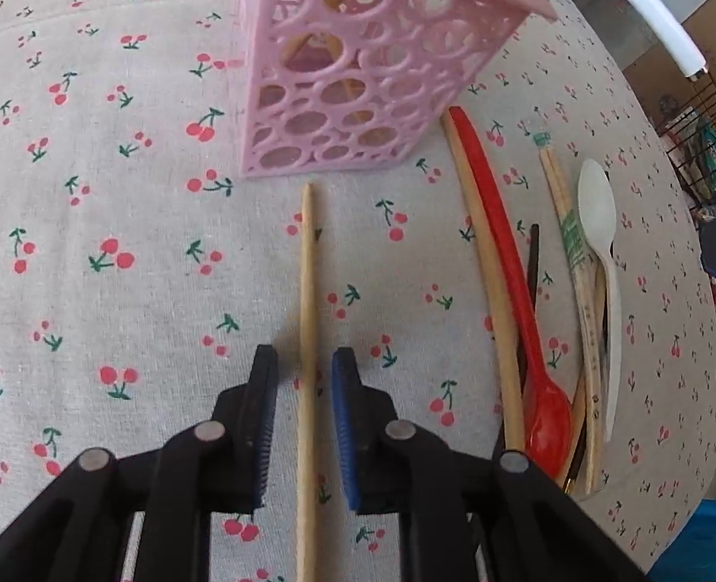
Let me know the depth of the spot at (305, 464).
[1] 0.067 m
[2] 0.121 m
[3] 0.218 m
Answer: 2
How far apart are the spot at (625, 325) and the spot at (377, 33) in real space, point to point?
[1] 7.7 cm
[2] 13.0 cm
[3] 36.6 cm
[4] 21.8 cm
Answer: 4
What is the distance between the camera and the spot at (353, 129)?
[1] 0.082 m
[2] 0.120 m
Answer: 2
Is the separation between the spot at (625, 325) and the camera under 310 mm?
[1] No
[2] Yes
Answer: 2
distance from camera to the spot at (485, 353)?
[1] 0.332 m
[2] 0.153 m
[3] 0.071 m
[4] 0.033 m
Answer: 2
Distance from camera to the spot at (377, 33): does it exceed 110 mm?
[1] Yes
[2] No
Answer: 2
